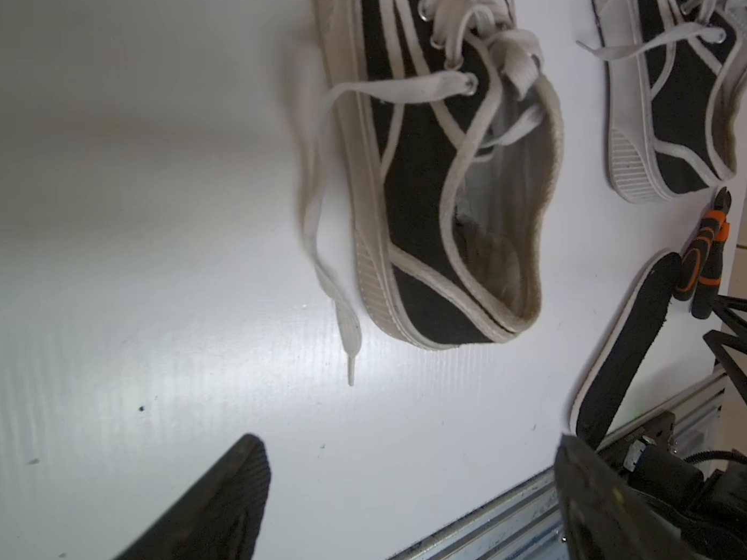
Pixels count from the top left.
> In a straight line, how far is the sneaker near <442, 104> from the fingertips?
around 11.6 cm
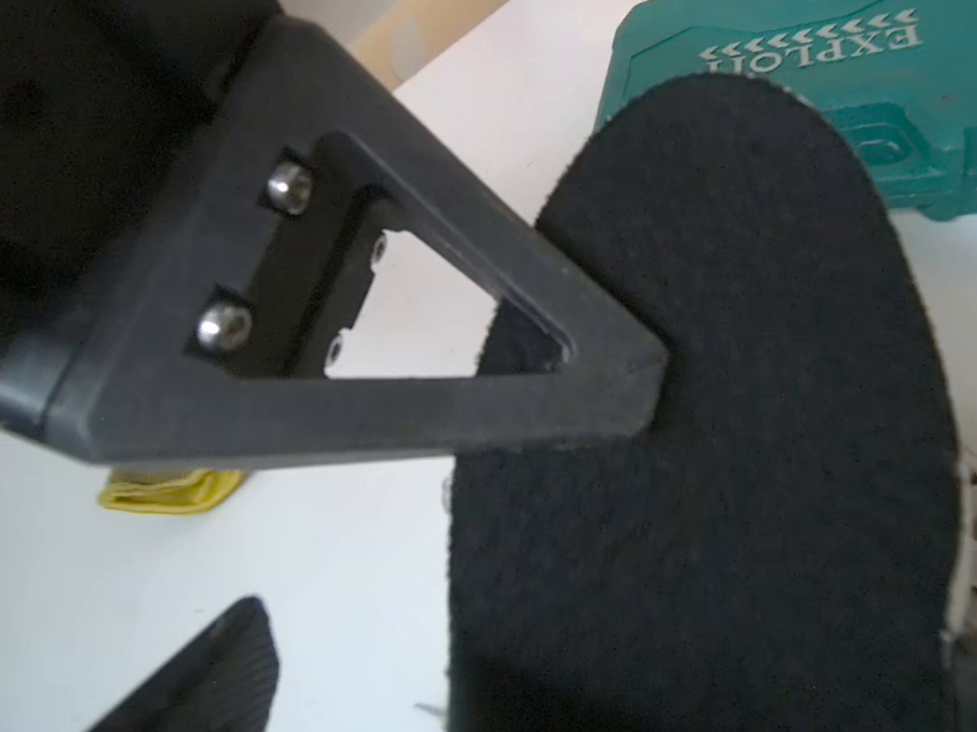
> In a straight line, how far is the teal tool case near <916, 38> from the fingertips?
around 35.5 cm
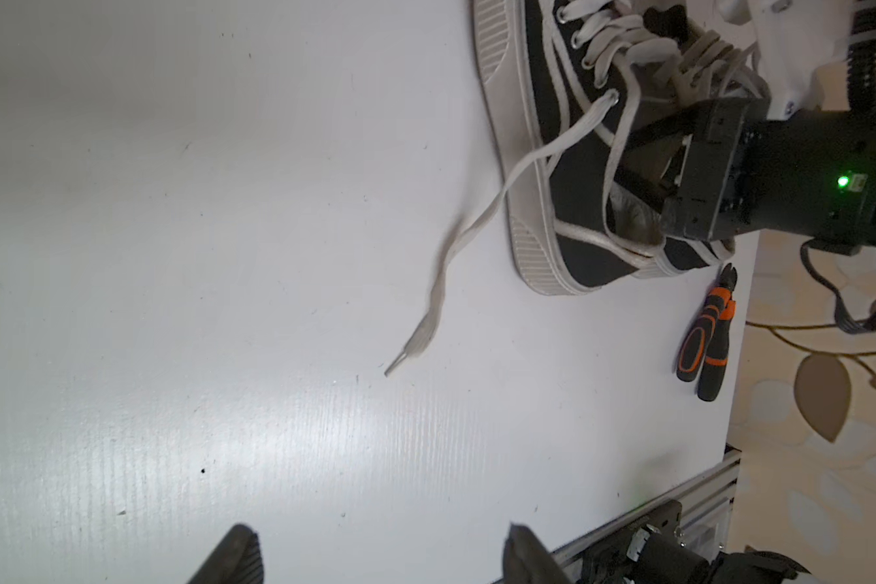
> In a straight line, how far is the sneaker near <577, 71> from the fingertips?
around 29.2 cm
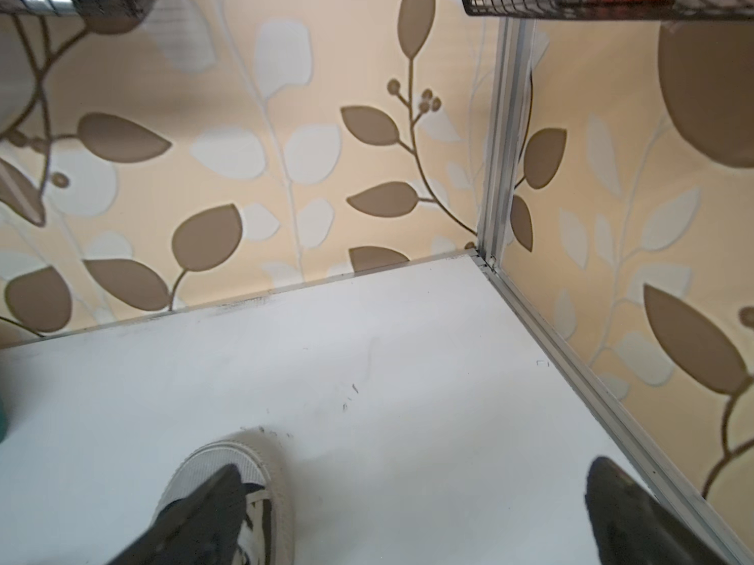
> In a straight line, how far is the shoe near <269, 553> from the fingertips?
around 22.2 cm
